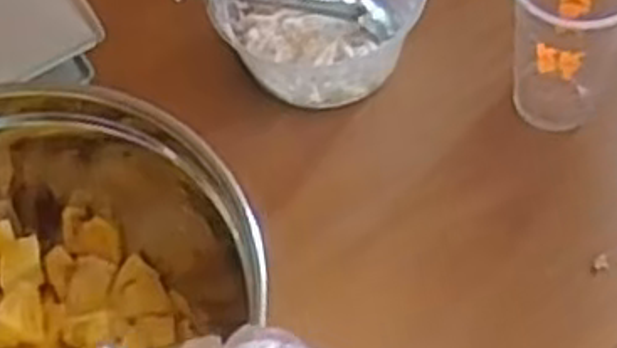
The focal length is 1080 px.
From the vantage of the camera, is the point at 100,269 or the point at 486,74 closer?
the point at 100,269

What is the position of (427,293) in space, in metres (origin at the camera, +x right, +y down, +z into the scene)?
(0.086, 0.086, 0.787)

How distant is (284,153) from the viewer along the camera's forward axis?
843mm

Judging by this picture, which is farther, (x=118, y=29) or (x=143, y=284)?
(x=118, y=29)

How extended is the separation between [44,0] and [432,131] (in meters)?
0.328

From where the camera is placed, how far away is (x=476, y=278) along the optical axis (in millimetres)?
788

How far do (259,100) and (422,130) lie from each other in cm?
13.2

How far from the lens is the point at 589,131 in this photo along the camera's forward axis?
0.849m

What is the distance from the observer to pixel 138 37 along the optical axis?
33.96 inches

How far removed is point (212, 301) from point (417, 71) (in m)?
0.264

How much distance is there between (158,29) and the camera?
0.860 m

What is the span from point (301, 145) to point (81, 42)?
7.55 inches

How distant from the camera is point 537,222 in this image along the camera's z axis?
2.654 ft

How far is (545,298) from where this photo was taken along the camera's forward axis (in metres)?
0.778

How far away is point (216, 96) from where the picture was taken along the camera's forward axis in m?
0.857

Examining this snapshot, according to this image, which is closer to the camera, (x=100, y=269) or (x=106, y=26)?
(x=100, y=269)

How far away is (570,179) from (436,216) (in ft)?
0.358

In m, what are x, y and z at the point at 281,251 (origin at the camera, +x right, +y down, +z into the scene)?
(-0.020, 0.057, 0.805)

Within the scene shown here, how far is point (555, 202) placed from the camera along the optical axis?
0.817m

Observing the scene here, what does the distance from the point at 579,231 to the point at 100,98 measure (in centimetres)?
36.3

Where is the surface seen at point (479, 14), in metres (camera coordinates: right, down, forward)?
(0.145, -0.135, 0.913)
